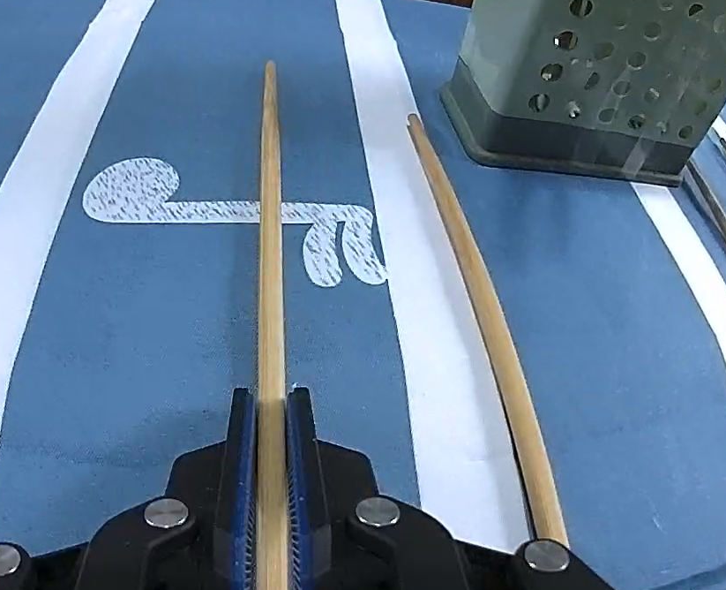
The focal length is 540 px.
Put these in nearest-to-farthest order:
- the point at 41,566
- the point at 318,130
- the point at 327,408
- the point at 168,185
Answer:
the point at 41,566 → the point at 327,408 → the point at 168,185 → the point at 318,130

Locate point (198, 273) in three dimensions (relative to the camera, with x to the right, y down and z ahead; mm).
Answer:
(-47, -6, 152)

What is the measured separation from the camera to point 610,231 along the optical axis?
0.673 feet

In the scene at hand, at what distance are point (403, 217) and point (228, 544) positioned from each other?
132 millimetres

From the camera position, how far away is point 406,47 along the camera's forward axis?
0.264 metres

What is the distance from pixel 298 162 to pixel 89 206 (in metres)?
0.075

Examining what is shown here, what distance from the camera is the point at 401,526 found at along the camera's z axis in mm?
77

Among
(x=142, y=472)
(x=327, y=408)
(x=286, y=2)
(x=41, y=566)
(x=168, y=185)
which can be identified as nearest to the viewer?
(x=41, y=566)

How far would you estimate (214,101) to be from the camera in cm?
20.5

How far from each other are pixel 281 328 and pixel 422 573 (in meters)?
0.087

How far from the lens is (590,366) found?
16.1 centimetres

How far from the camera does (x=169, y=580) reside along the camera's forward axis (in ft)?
0.216

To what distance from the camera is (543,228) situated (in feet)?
0.645

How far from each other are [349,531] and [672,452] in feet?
0.404

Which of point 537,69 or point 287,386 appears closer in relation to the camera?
point 287,386

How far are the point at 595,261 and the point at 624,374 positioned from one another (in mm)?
48

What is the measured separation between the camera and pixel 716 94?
199mm

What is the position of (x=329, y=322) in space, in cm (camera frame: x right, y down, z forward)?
(-0.9, 0.8, 15.1)

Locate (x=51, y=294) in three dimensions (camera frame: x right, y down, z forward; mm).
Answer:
(-87, 1, 136)

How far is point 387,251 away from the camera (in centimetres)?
17.2

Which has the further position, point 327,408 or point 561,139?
point 561,139

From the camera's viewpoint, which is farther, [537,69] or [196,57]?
[196,57]

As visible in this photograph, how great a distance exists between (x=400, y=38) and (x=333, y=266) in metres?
0.169
